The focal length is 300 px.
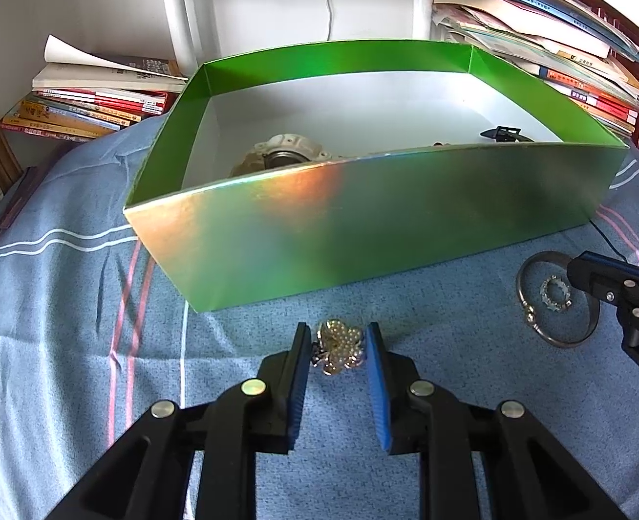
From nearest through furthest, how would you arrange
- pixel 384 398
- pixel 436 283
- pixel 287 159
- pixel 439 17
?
pixel 384 398 → pixel 436 283 → pixel 287 159 → pixel 439 17

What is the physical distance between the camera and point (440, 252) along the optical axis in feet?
0.467

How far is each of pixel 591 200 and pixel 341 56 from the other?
23.6cm

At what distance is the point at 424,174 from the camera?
0.100 m

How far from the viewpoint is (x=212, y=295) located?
0.133m

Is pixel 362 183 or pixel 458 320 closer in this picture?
pixel 362 183

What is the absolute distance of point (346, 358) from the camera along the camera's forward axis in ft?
0.400

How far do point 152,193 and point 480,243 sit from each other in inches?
6.34

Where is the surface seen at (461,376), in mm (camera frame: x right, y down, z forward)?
(62, 51, 114)

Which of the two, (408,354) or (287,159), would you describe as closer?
(408,354)

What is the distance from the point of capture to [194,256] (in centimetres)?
11.1

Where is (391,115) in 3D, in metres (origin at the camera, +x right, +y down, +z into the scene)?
(0.068, -0.138, 0.258)

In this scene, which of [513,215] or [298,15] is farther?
[298,15]

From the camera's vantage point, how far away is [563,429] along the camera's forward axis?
86 millimetres

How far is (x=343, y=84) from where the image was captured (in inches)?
9.84

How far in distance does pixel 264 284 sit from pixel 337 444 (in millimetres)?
76

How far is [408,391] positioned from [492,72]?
298 millimetres

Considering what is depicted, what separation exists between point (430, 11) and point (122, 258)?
1.529 feet

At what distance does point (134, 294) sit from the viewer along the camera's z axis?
15.5 cm

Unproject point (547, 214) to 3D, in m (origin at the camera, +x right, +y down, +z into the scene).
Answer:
(0.134, -0.026, 0.138)

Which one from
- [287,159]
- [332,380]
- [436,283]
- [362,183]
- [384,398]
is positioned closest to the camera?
[384,398]

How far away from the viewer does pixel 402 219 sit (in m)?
0.117

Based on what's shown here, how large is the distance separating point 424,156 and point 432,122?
0.197 m
